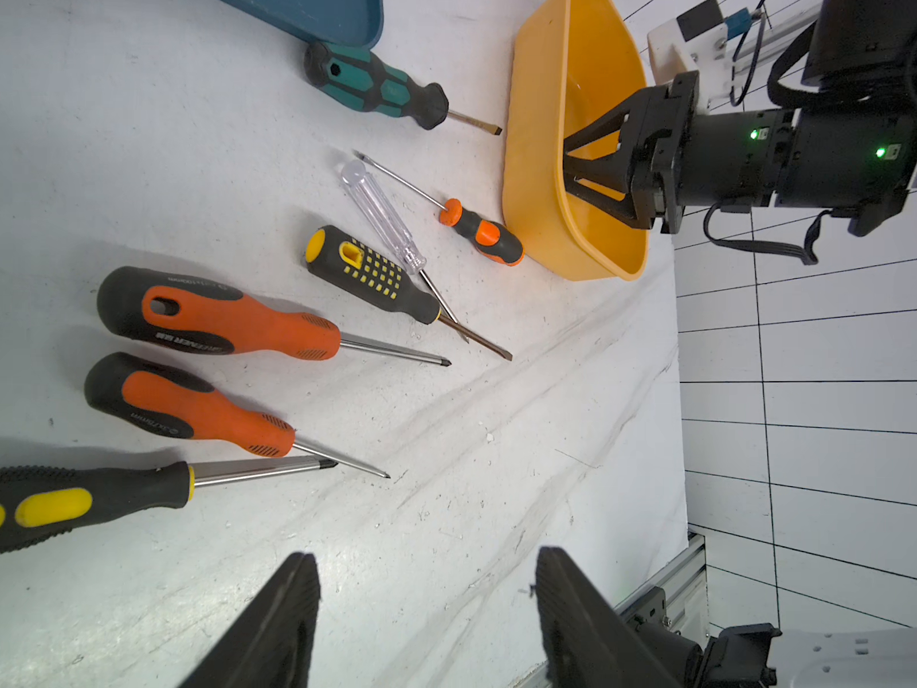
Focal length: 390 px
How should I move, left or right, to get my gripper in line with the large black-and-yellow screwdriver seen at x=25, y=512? left
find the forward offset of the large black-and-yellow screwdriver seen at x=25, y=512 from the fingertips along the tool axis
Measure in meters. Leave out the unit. 0.027
